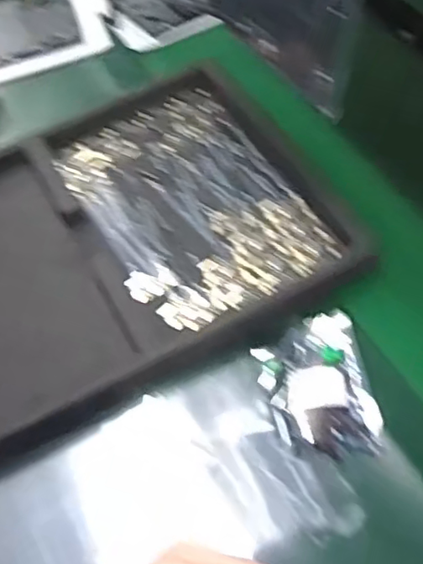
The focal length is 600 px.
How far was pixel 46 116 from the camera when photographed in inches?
26.67

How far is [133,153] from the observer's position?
614 millimetres

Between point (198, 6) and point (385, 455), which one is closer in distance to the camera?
point (385, 455)

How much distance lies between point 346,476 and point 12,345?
292 millimetres

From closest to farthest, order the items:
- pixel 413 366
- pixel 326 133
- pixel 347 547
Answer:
1. pixel 347 547
2. pixel 413 366
3. pixel 326 133

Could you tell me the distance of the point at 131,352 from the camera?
49.6 cm

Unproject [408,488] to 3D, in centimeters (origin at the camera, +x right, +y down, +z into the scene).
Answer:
(13.7, 14.5, 42.7)

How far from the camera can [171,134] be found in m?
0.624

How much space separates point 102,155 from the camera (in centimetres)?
61.2

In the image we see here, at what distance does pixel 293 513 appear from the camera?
43.5cm

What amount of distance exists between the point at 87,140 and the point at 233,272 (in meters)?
0.222

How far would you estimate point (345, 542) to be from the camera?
0.417 metres

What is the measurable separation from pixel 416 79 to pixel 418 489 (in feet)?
1.715

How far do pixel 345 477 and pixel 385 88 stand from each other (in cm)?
52.2

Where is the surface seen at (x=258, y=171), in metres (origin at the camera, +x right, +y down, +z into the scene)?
(0.044, -0.106, 0.590)

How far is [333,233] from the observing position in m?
0.546

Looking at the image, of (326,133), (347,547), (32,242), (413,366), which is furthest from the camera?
(326,133)

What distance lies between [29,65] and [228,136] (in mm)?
270

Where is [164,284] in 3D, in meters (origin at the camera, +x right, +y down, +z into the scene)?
(-0.042, 0.003, 0.523)

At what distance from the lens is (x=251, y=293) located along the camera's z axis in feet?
1.717

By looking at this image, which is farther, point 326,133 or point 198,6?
point 198,6

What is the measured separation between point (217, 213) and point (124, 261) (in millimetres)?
99

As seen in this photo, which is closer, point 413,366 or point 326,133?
point 413,366
